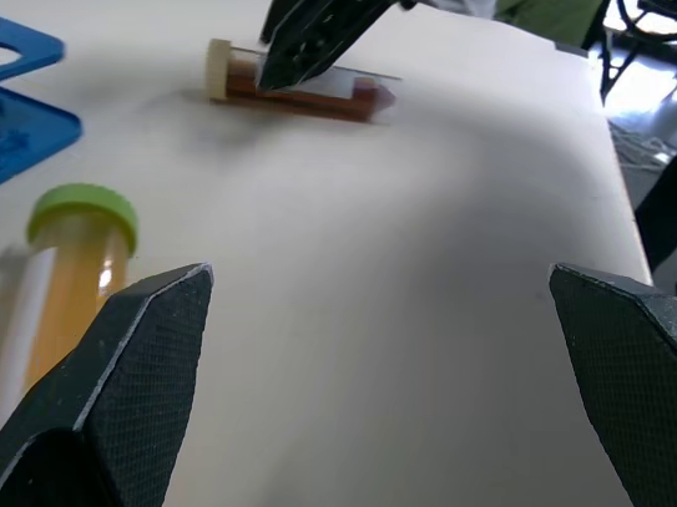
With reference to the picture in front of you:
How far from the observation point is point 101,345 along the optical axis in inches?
2.53

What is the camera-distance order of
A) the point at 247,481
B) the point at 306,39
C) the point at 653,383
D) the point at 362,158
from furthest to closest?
the point at 362,158, the point at 306,39, the point at 247,481, the point at 653,383

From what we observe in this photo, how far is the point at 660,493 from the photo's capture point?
69 mm

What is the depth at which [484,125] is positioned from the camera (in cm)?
33.6

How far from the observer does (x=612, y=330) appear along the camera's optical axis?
80 millimetres

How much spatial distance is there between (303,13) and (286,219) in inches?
3.66

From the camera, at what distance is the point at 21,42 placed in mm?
208

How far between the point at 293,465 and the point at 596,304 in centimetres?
9.2

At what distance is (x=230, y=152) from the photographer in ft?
0.83

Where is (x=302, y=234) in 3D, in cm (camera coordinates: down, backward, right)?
(-0.8, -21.2, -1.5)

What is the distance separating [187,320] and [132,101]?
229 mm

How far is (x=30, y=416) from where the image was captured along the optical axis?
0.184ft

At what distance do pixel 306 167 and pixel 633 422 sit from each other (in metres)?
0.20

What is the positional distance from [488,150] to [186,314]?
26.5 centimetres

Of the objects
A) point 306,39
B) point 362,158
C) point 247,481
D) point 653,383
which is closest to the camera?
point 653,383

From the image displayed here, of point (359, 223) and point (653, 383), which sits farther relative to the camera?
point (359, 223)

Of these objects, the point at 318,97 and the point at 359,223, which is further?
the point at 318,97

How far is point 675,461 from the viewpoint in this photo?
6.5 cm

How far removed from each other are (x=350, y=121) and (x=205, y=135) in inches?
3.60

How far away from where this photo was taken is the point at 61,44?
8.42 inches

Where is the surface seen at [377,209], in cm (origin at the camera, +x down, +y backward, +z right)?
(-2.1, -23.6, 1.9)

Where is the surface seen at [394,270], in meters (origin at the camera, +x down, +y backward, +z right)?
(0.007, -0.205, 0.023)

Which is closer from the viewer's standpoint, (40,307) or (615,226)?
(40,307)
